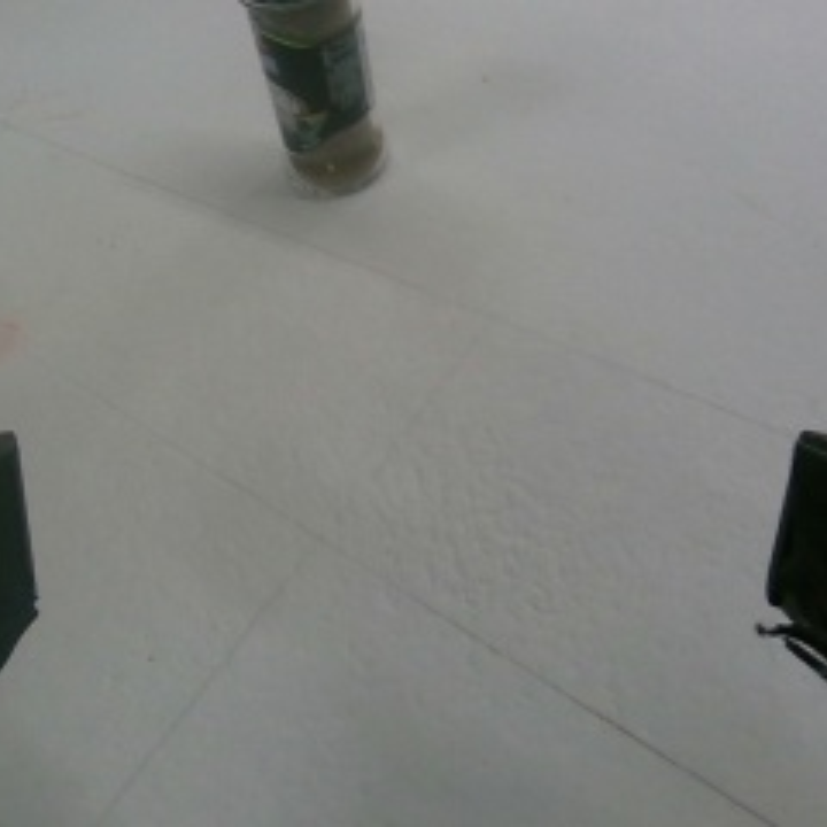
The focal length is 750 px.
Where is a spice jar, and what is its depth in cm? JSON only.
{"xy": [318, 94], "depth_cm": 25.6}
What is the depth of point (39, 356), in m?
0.27
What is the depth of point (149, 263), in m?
0.29
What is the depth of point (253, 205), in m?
0.30
